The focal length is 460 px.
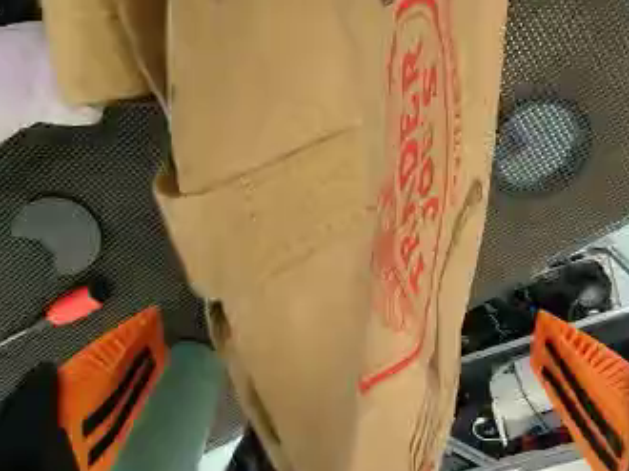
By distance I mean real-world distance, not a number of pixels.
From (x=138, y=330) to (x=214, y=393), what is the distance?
33.7cm

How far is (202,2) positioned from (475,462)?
782 mm

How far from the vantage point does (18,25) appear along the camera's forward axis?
1.068 ft

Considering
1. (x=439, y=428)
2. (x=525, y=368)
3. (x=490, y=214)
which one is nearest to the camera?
(x=439, y=428)

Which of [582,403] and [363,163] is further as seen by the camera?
[582,403]

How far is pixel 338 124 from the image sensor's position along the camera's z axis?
9.2 centimetres

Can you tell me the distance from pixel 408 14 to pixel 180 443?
14.74 inches

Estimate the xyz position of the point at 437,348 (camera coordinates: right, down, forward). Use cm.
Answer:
(7.8, 7.2, 28.7)

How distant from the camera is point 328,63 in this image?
87mm

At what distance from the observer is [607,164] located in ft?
1.219

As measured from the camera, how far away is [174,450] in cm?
38.6

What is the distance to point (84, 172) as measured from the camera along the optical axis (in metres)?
0.424

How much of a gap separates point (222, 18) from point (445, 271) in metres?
0.275

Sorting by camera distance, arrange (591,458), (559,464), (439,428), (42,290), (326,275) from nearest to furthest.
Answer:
(326,275) < (591,458) < (439,428) < (42,290) < (559,464)

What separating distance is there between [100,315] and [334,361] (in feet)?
1.492

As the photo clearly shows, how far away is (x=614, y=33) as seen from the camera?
0.328 m

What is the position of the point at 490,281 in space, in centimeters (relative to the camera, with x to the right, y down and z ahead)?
(17.1, 4.5, 43.1)

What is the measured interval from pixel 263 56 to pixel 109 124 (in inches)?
14.63

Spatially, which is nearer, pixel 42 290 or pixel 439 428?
pixel 439 428

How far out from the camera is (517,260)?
41.9 centimetres

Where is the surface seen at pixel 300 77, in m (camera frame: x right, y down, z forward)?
(-0.002, -0.028, 0.082)

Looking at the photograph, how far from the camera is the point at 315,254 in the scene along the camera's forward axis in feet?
0.306
